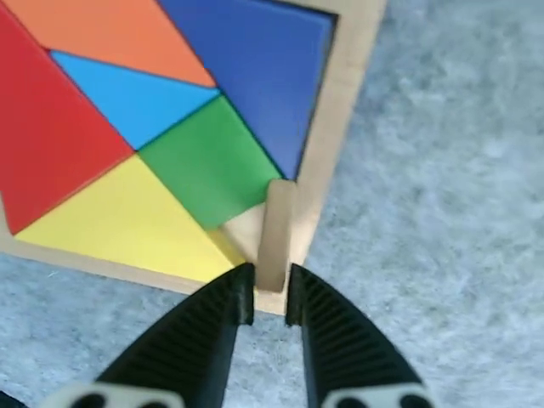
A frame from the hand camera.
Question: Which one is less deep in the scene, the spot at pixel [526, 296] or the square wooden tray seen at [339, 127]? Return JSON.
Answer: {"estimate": "square wooden tray seen at [339, 127]"}

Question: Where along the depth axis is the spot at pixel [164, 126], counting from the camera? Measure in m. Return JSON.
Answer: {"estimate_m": 0.117}

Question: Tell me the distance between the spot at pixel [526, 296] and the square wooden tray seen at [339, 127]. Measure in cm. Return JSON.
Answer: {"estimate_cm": 10.4}

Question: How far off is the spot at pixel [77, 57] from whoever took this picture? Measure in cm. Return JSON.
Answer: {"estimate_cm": 10.8}

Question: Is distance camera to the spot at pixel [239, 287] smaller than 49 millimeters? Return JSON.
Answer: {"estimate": false}

